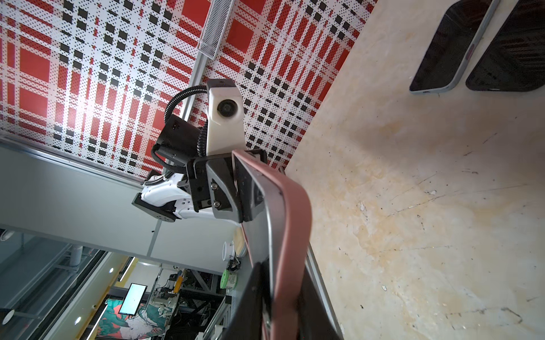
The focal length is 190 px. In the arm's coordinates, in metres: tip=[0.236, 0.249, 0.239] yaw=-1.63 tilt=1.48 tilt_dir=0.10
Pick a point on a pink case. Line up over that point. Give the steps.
Pink case: pixel (284, 320)
Where the gripper would land: (274, 274)
Offset right in the picture ≈ 0.015 m
Offset up in the picture ≈ -0.022 m
Picture right, in the arm's axes = (cos(yaw), sin(yaw)) = (cos(-1.63), sin(-1.63)) = (-0.059, -0.998)
Picture up, in the arm's axes = (-sin(yaw), cos(yaw)) = (0.998, -0.059)
Move = offset right × picture right + offset up × picture up = 0.015 × (-0.059, -0.998) + (-0.022) × (0.998, -0.059) = (-0.023, -0.014) m
New position = tip + move = (0.236, 0.249) + (-0.023, -0.014) = (0.213, 0.235) m
Distance to move = √((-0.023)² + (-0.014)²) = 0.027 m
Already lined up (within 0.02 m)? 0.027 ≥ 0.02, so no
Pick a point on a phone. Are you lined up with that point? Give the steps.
Phone: pixel (466, 18)
Where the gripper would land: (274, 274)
Offset right in the picture ≈ 0.230 m
Offset up in the picture ≈ 0.313 m
Picture right, in the arm's axes = (cos(yaw), sin(yaw)) = (cos(-1.63), sin(-1.63)) = (-0.059, -0.998)
Picture up, in the arm's axes = (-sin(yaw), cos(yaw)) = (0.998, -0.059)
Move = offset right × picture right + offset up × picture up = 0.230 × (-0.059, -0.998) + 0.313 × (0.998, -0.059) = (0.299, -0.248) m
New position = tip + move = (0.236, 0.249) + (0.299, -0.248) = (0.535, 0.001) m
Distance to move = √(0.299² + (-0.248)²) = 0.388 m
Lined up (within 0.02 m)? 0.388 ≥ 0.02, so no
